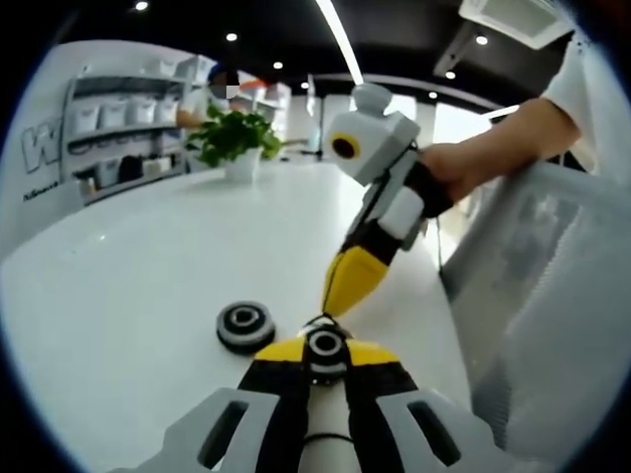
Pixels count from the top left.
Estimate the extra distance from the camera to the spot at x=484, y=119 compared with the metal wheel located at x=325, y=341.
A) 2213 mm B) 3346 mm C) 1463 mm
Answer:
B) 3346 mm
Need the farther of the spot at x=439, y=127 and the spot at x=448, y=87 from the camera.
A) the spot at x=448, y=87 B) the spot at x=439, y=127
Answer:
B) the spot at x=439, y=127
Okay, the spot at x=437, y=329 versus the spot at x=360, y=281: which one's closer to the camera?
A) the spot at x=360, y=281 B) the spot at x=437, y=329
Answer:
A) the spot at x=360, y=281
In this picture, how far from the camera is the spot at x=499, y=245?
A) 111 mm B) 171 mm
Answer:
B) 171 mm
Please report the distance between the lens and the spot at x=209, y=283.
A) 394 mm B) 280 mm C) 199 mm
Answer:
C) 199 mm
What's the as-the-crow-flies distance from the metal wheel located at x=325, y=341 to the spot at x=439, y=127?
A) 5618 mm B) 3185 mm
Answer:
A) 5618 mm
The spot at x=448, y=87 is how far from the spot at x=484, y=119?
A) 1501 mm B) 13929 mm C) 6628 mm D) 3154 mm
Answer:
A) 1501 mm
